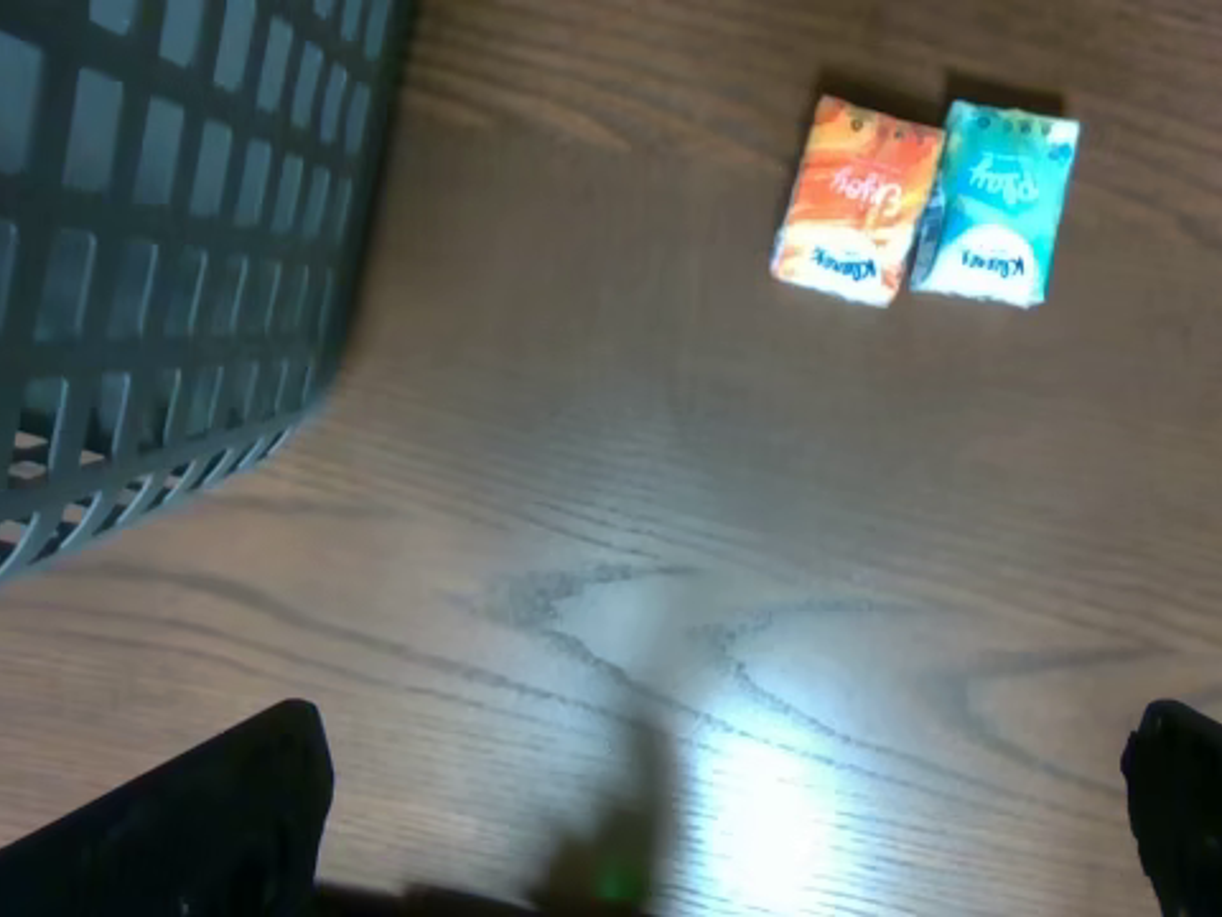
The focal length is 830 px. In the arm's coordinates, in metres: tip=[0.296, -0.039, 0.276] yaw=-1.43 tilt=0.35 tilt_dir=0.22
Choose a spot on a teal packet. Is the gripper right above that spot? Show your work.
Teal packet: at (986, 233)
Going straight down, the gripper lands at: (734, 467)
Offset right in the image: about 0.098 m
Offset up in the image: about 0.100 m
Image right, in the arm's axes = (cos(yaw), sin(yaw)) = (cos(-1.43), sin(-1.43)) = (0.140, -0.990)
Image up, in the arm's axes = (-sin(yaw), cos(yaw)) = (0.990, 0.140)
Move = offset right * image right + offset up * image up = 0.098 * (0.140, -0.990) + 0.100 * (0.990, 0.140) = (0.113, -0.083) m
New position = tip + move = (0.296, -0.039) + (0.113, -0.083) = (0.409, -0.122) m
Distance to move = sqrt(0.113^2 + (-0.083)^2) = 0.140 m
Lined up (within 0.02 m)? 0.140 >= 0.02, so no
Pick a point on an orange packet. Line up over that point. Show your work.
Orange packet: at (869, 166)
Going straight down, the gripper lands at: (734, 467)
Offset right in the image: about 0.052 m
Offset up in the image: about 0.126 m
Image right, in the arm's axes = (cos(yaw), sin(yaw)) = (cos(-1.43), sin(-1.43)) = (0.140, -0.990)
Image up, in the arm's axes = (-sin(yaw), cos(yaw)) = (0.990, 0.140)
Move = offset right * image right + offset up * image up = 0.052 * (0.140, -0.990) + 0.126 * (0.990, 0.140) = (0.132, -0.034) m
New position = tip + move = (0.296, -0.039) + (0.132, -0.034) = (0.428, -0.073) m
Distance to move = sqrt(0.132^2 + (-0.034)^2) = 0.136 m
Already lined up (within 0.02 m)? 0.136 >= 0.02, so no
